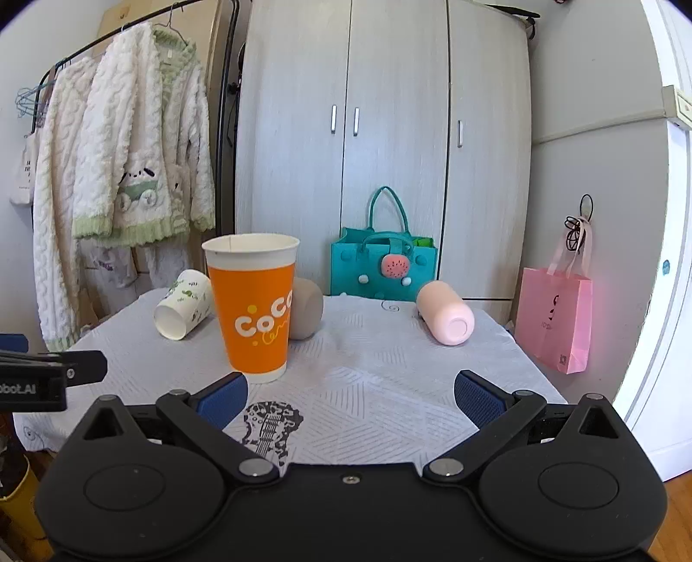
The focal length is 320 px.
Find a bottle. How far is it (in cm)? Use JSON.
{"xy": [446, 318], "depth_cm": 38.3}
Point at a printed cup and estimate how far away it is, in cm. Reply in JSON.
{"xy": [184, 309], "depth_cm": 35.1}
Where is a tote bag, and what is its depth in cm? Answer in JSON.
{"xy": [383, 268], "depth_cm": 84.7}
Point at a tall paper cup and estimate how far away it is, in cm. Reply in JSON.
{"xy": [253, 307], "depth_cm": 26.4}
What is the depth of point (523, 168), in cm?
98.7
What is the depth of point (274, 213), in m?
0.99
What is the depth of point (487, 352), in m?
0.39
